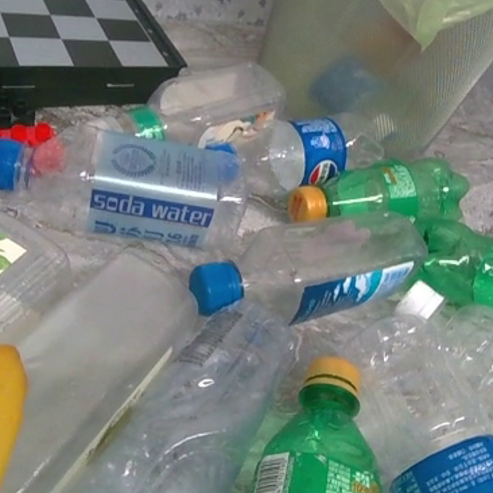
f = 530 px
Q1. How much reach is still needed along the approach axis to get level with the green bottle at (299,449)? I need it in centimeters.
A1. Roughly 8.8 centimeters.

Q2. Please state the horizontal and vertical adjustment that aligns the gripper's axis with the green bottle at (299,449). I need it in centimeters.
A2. Right by 0.7 centimeters, then down by 13.8 centimeters.

